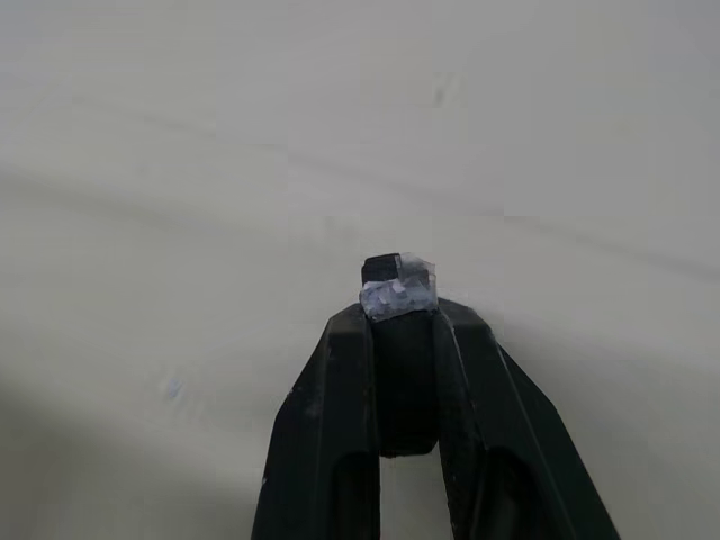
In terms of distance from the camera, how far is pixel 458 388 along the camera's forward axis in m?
0.068

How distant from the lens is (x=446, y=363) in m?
0.076

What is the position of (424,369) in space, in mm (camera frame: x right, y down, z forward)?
(13, 18, 81)

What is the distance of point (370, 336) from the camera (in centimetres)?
7.7

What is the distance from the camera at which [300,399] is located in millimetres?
67

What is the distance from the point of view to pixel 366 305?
0.086 meters

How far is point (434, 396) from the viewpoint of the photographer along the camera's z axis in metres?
0.080

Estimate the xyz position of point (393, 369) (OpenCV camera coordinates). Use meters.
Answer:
(0.007, 0.018, 0.080)

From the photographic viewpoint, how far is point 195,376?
13.2 cm

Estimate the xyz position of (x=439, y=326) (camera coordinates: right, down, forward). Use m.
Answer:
(0.016, 0.010, 0.082)

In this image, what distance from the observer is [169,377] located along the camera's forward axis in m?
0.132

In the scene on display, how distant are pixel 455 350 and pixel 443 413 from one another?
11 millimetres

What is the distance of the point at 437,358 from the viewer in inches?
3.21

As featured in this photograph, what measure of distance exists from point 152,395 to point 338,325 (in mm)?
79

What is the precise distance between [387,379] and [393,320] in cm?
1.1
